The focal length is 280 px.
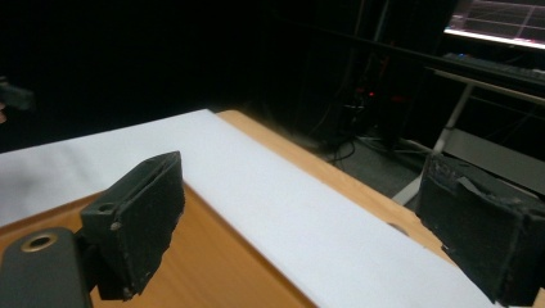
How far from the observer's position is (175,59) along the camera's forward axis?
45.61 inches

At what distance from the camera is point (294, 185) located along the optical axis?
531 mm

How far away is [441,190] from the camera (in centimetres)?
8.1

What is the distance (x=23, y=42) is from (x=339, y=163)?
5.424 feet

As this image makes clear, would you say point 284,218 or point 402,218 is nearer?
point 284,218

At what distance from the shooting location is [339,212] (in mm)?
482

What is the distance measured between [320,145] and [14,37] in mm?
1679

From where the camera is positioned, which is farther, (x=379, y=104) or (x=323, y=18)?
(x=379, y=104)

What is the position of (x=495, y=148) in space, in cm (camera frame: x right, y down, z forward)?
(114.7, -2.8, 142.2)

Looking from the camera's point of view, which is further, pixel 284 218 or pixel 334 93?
pixel 334 93

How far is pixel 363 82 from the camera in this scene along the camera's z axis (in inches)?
82.35

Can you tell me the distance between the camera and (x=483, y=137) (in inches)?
67.47

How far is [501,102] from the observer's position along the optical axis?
159.1cm

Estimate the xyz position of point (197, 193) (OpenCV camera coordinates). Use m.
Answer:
(-0.123, 0.065, 0.460)

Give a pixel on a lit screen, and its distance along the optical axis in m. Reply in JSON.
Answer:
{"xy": [494, 19], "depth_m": 1.401}

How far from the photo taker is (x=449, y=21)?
1427mm

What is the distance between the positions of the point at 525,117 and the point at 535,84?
958mm

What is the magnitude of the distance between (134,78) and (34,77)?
301 mm
